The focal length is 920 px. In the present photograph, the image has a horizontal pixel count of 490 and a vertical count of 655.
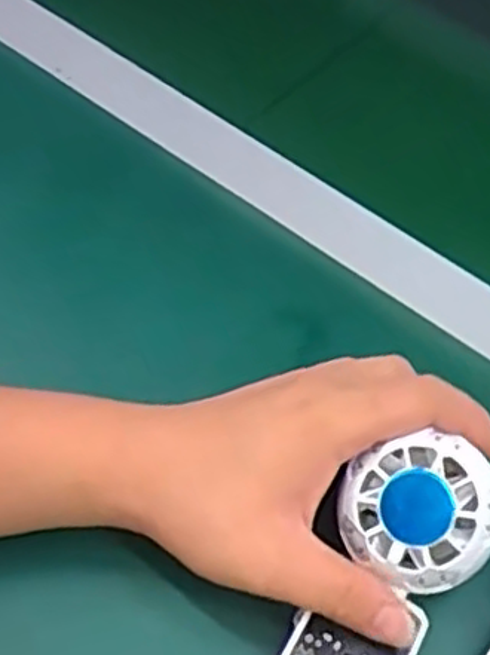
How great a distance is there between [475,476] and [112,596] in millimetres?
155

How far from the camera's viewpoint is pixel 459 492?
342 millimetres

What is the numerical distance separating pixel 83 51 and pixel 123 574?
0.325m

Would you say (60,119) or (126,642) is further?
(60,119)

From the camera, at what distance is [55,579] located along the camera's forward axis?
379mm

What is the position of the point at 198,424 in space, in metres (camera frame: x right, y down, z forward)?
(-0.018, 0.038, 0.361)

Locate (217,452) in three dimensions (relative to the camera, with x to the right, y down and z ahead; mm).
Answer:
(-10, 47, 347)

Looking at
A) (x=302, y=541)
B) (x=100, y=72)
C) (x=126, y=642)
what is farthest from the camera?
(x=100, y=72)

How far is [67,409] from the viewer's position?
0.369 m

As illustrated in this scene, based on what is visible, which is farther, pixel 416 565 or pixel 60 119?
pixel 60 119

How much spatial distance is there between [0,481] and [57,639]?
0.232 feet

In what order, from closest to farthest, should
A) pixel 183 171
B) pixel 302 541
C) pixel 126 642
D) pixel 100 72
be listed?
pixel 302 541 → pixel 126 642 → pixel 183 171 → pixel 100 72

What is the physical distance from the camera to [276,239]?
0.478m

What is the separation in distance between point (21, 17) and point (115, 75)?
0.092m

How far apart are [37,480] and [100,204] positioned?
0.204m

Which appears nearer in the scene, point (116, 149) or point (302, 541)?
point (302, 541)

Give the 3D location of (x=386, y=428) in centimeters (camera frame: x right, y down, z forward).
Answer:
(5.4, 3.9, 34.7)

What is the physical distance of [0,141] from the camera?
54.5 centimetres

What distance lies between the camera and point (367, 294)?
0.464 meters

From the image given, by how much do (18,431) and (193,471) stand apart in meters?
0.069

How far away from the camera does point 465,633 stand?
0.369 metres

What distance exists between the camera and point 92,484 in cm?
34.9

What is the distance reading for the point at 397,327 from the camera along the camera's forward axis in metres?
0.460
